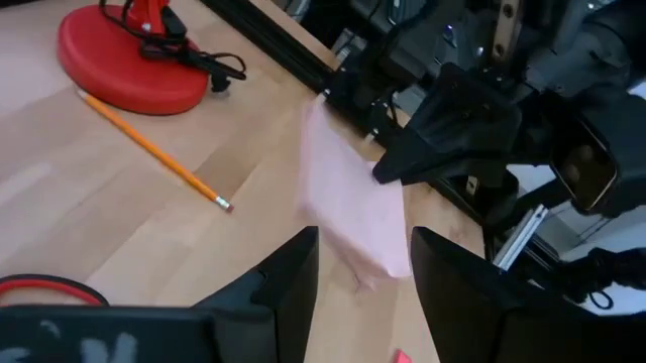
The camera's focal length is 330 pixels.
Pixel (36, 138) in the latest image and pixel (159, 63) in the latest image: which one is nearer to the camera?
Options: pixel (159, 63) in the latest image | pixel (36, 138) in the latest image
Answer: pixel (36, 138) in the latest image
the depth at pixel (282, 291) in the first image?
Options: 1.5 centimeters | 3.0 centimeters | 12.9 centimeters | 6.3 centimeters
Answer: 6.3 centimeters
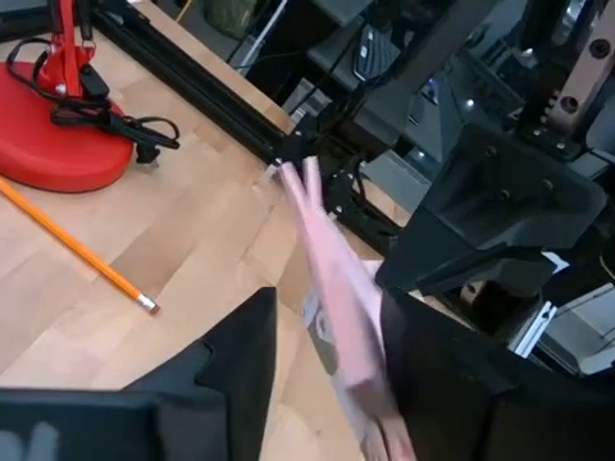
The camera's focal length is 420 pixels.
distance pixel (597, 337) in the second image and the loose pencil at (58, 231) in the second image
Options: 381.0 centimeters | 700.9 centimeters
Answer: 381.0 centimeters
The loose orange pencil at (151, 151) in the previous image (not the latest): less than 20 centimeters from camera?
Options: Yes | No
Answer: No
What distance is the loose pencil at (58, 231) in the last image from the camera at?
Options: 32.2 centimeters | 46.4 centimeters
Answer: 32.2 centimeters
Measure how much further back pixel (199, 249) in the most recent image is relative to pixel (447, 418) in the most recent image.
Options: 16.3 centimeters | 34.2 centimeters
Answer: 34.2 centimeters
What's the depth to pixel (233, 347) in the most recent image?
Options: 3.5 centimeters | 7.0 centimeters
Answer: 7.0 centimeters
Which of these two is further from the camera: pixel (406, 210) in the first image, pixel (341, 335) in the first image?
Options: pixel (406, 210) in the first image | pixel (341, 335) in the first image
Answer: pixel (406, 210) in the first image
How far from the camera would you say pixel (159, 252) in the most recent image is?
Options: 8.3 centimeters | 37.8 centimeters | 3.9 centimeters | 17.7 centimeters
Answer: 37.8 centimeters
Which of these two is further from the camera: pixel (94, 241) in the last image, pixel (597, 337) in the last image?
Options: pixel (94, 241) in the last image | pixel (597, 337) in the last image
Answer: pixel (597, 337) in the last image
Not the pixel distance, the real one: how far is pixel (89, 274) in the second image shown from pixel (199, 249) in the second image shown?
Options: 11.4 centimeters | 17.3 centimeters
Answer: 11.4 centimeters
